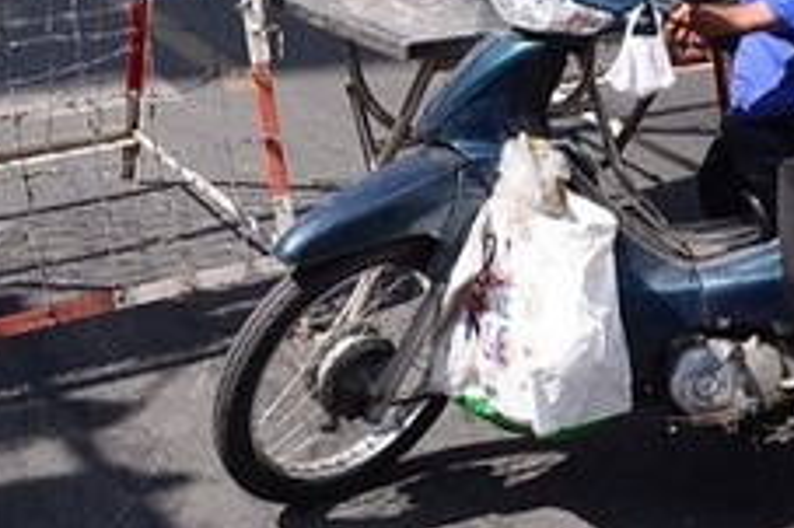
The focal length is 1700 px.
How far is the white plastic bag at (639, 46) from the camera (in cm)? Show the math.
Opposite edges: (639, 7), (639, 98)
Physical size ≈ 16.3 cm
Apparent size = 98 - 7 = 91 px
Depth = focal length · physical size / apparent size = 1700 · 16.3 / 91 = 304.5 cm
